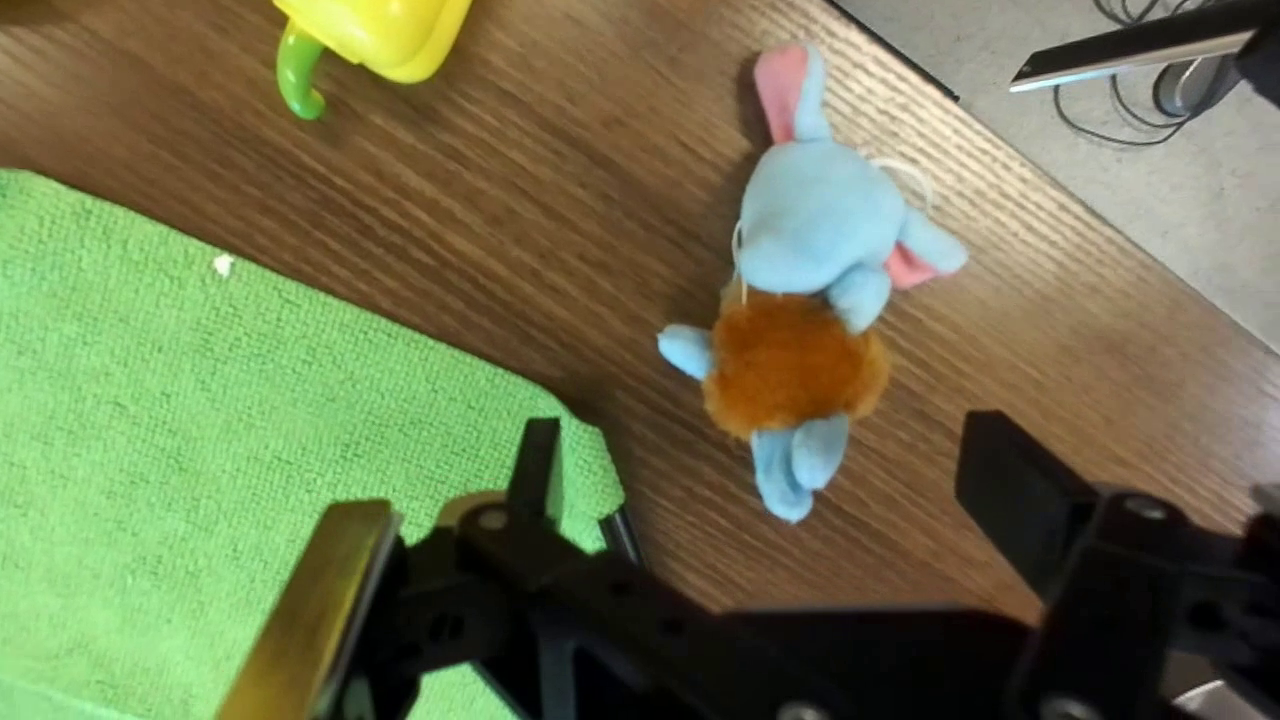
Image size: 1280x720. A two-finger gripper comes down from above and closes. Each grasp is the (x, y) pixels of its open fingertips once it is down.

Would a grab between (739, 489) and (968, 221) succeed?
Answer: Yes

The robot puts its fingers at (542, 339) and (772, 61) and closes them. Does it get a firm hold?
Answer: No

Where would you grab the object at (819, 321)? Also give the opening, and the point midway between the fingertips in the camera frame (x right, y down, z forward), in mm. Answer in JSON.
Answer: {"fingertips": [[672, 229], [890, 389]], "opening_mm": 72, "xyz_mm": [37, -13, 188]}

